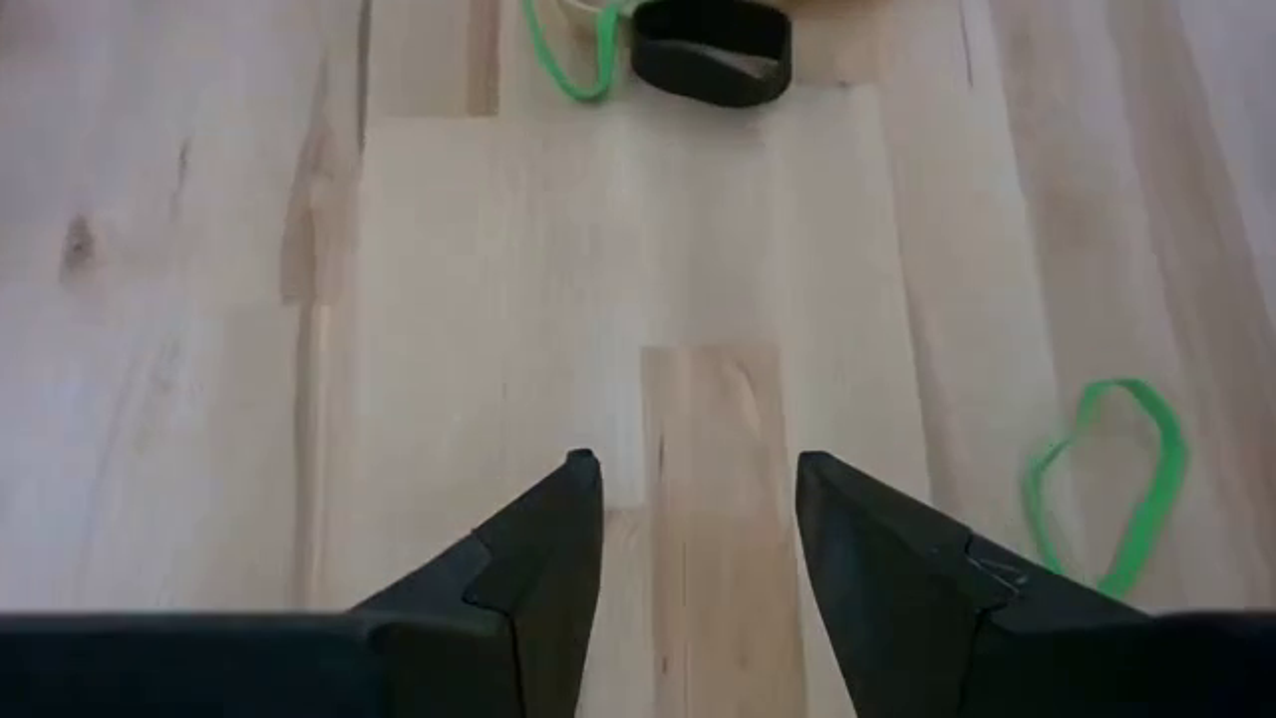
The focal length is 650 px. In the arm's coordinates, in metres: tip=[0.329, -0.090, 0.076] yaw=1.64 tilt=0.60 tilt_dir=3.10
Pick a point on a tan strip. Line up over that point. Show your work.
Tan strip: at (724, 571)
Where the gripper would land: (659, 500)
Gap right in the picture: about 0.019 m
Gap up in the picture: about -0.019 m
Picture right, in the arm's axes = (cos(yaw), sin(yaw)) = (cos(1.64), sin(1.64)) = (-0.069, 0.998)
Picture up, in the arm's axes = (-sin(yaw), cos(yaw)) = (-0.998, -0.069)
Move = gap right * picture right + gap up * picture up = 0.019 * (-0.069, 0.998) + (-0.019) * (-0.998, -0.069) = (0.018, 0.020) m
Goal = tip + move = (0.329, -0.090) + (0.018, 0.020) = (0.347, -0.070) m
Length of the move = sqrt(0.018^2 + 0.020^2) = 0.027 m
Lined up to begin with (within 0.02 m)? 0.027 >= 0.02, so no
